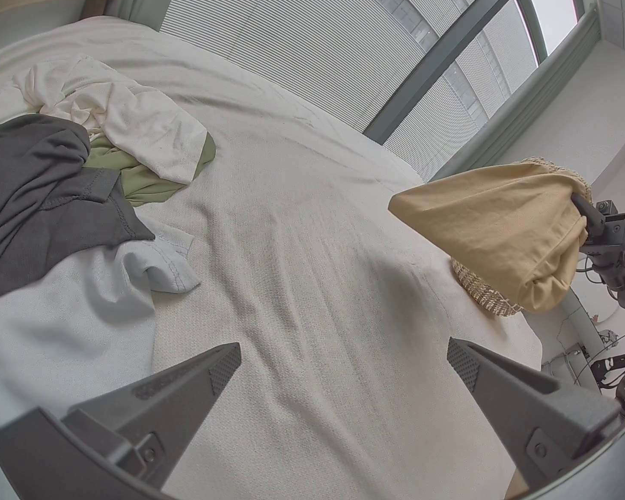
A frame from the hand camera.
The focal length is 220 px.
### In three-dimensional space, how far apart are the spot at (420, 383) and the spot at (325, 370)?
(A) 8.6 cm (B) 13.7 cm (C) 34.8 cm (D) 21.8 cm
(B) 13.7 cm

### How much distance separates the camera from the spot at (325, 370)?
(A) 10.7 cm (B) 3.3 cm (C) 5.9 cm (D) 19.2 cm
(D) 19.2 cm

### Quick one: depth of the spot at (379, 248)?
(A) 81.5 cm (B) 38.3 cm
(B) 38.3 cm

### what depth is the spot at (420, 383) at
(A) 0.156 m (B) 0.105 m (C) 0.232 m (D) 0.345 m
(C) 0.232 m

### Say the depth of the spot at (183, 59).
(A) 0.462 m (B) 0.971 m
(A) 0.462 m

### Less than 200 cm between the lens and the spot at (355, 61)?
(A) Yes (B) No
(A) Yes

